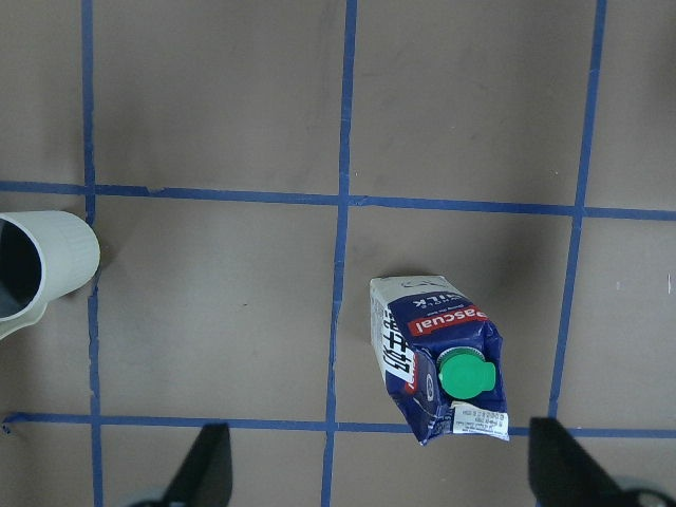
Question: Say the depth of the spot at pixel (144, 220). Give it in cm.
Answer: 47.9 cm

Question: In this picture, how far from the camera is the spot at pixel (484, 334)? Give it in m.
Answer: 0.323 m

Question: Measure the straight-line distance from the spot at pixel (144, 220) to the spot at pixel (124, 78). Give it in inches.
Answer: 5.2 in

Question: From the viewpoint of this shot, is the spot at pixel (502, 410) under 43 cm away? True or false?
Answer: true

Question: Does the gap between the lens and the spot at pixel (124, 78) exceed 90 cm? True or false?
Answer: false

